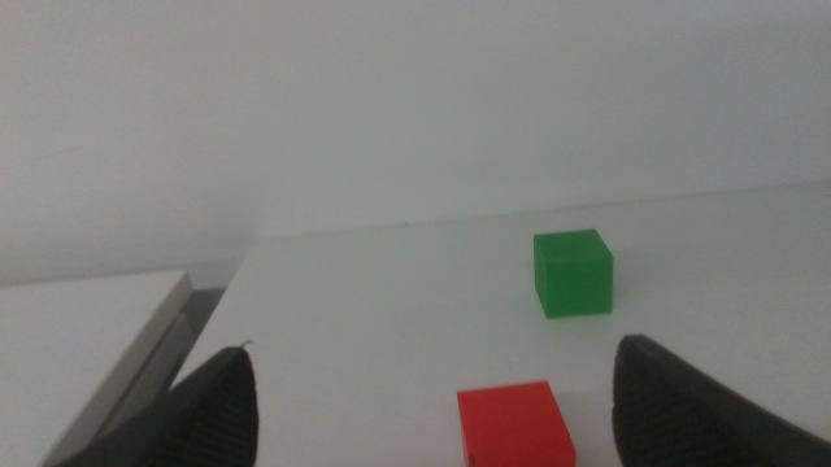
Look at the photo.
[INFO] width of the green cube at (573, 271) in scene (inches): 2.3
[INFO] camera depth of the red cube at (516, 424) (inches): 11.9
[INFO] the green cube at (573, 271) z distance from camera (inches): 17.7
